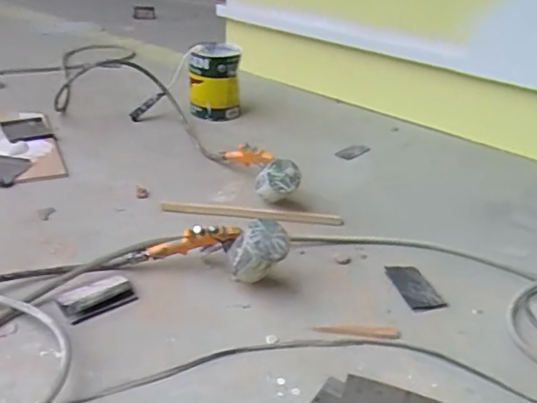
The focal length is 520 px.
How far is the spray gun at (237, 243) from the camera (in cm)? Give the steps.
Opposite edges: (131, 262), (290, 245)
True span ≈ 27.6 cm
Span in the image = √((290 − 131)² + (262 − 245)²) = 160 px
Distance = focal length × true span / span in the image = 520 × 27.6 / 160 = 89.7 cm
